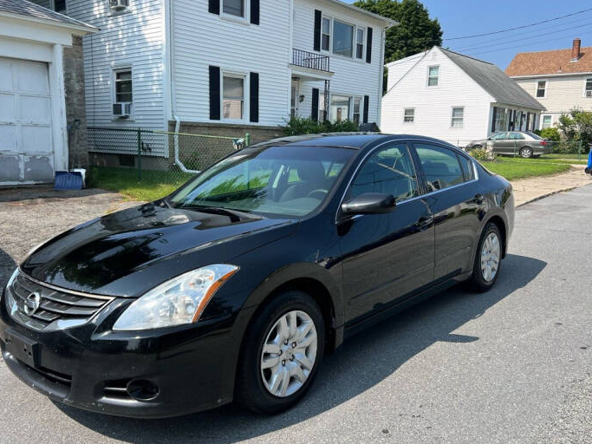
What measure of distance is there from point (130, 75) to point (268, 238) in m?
15.2

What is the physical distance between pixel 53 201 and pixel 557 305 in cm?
829

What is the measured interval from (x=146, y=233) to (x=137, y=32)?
47.2 ft

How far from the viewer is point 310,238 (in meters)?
3.38

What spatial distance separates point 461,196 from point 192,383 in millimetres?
3247

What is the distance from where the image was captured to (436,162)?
4.92m

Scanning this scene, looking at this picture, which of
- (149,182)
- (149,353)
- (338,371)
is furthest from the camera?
(149,182)

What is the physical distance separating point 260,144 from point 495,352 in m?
2.58

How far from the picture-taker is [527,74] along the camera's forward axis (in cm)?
4728

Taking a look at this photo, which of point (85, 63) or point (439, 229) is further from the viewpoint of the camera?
point (85, 63)

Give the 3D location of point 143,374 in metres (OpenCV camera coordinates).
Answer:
(-0.74, 0.74, 2.57)

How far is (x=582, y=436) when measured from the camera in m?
2.91

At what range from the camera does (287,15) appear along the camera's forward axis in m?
19.0

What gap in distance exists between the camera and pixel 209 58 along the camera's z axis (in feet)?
54.3

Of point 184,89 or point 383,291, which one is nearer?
point 383,291

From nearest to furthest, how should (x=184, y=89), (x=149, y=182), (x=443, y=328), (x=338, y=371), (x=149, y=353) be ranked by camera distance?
(x=149, y=353) < (x=338, y=371) < (x=443, y=328) < (x=149, y=182) < (x=184, y=89)

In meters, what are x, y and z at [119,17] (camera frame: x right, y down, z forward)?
(-5.44, -6.28, 16.47)

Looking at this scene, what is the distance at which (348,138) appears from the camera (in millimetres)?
4508

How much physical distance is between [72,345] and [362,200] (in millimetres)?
1981

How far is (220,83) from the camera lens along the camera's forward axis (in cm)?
1707

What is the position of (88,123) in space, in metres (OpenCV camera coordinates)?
(-7.11, -3.37, 18.29)

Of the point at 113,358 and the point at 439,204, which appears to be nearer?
the point at 113,358

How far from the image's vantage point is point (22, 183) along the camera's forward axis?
11129 millimetres
